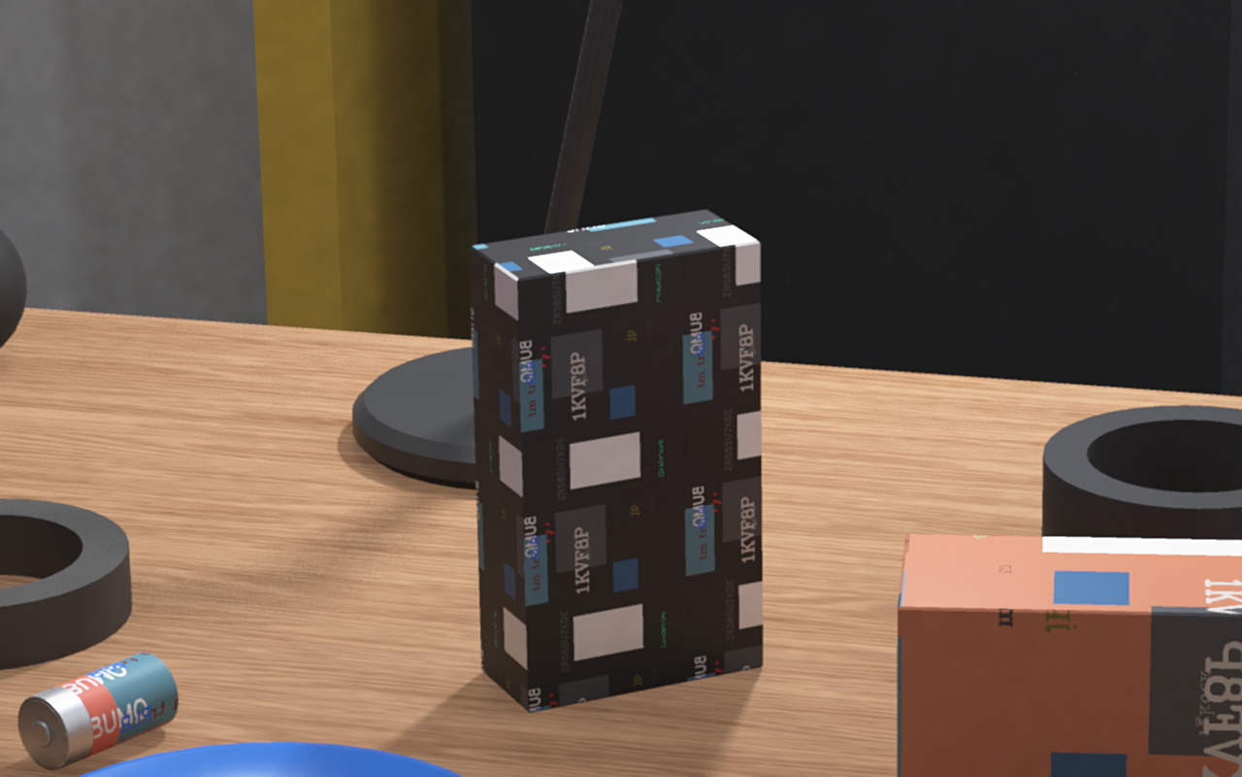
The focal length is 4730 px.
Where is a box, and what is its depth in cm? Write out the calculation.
Position in the image: (618, 457)
Edges: (613, 224), (627, 693)
Size in the image = √((627 − 613)² + (693 − 224)²) = 469 px
Physical size ≈ 16.2 cm
Depth = focal length × physical size / size in the image = 4730 × 16.2 / 469 = 163.4 cm
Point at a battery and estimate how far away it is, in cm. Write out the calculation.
Position in the image: (97, 711)
Edges: (23, 741), (174, 680)
Size in the image = √((174 − 23)² + (741 − 680)²) = 163 px
Physical size ≈ 5.6 cm
Depth = focal length × physical size / size in the image = 4730 × 5.6 / 163 = 162.5 cm
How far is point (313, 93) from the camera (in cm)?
330.8
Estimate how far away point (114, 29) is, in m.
4.16
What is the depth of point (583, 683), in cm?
162.5
